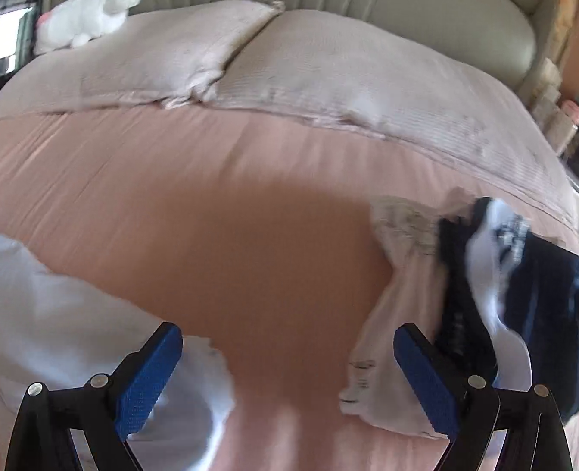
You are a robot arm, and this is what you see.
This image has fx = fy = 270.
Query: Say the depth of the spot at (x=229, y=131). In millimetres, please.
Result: 240 millimetres
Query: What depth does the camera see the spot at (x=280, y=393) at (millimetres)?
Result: 119 millimetres
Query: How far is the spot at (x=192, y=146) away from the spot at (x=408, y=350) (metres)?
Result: 0.23 metres
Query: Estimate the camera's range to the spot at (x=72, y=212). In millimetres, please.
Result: 159 millimetres
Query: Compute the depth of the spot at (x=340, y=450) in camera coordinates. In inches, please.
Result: 4 inches
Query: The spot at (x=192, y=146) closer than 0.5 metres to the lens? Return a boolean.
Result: True
